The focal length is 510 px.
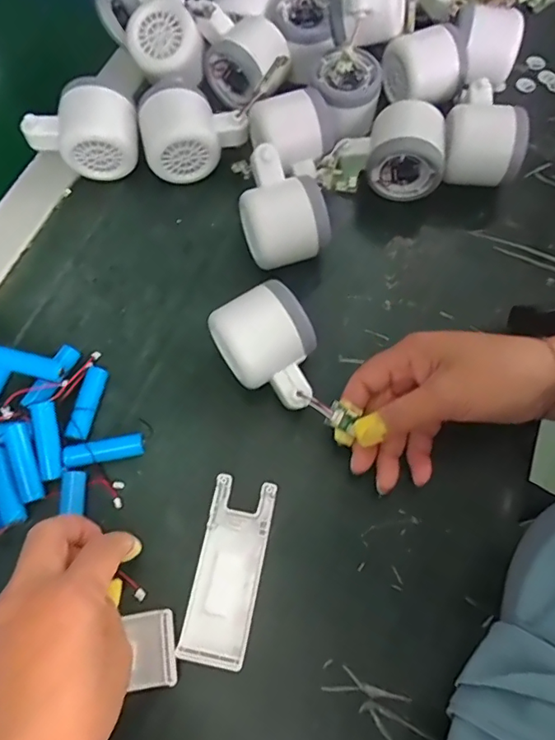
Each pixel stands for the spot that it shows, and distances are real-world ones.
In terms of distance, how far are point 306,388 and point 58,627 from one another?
7.43 inches

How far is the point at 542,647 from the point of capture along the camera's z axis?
0.251 m

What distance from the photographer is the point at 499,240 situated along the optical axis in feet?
1.324

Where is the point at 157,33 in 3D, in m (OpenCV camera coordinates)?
(-0.096, -0.270, 0.405)

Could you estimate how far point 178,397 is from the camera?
0.356m

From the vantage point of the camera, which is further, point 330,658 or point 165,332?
point 165,332

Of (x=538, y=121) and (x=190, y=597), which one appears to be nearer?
(x=190, y=597)

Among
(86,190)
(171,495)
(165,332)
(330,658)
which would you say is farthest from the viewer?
(86,190)

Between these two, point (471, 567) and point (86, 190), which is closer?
point (471, 567)

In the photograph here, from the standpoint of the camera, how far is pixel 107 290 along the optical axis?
391 millimetres

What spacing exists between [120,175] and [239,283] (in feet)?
0.456

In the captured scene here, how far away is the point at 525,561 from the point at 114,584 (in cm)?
25.0

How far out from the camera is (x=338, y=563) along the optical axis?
1.059 feet

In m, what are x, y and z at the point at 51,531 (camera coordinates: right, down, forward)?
(-0.122, 0.087, 0.277)

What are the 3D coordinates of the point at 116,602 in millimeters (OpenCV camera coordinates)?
(-93, 135, 297)

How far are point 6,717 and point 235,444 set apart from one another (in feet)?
0.602

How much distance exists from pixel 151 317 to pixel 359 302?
0.518 ft

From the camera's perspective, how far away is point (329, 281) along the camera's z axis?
15.51 inches

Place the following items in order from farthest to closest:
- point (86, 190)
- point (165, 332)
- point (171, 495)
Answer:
point (86, 190) > point (165, 332) > point (171, 495)

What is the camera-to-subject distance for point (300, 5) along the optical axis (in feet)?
1.434

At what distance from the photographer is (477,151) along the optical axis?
0.396 m

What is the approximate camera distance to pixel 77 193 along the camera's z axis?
0.418m

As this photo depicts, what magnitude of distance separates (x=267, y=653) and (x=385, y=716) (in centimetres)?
7.5
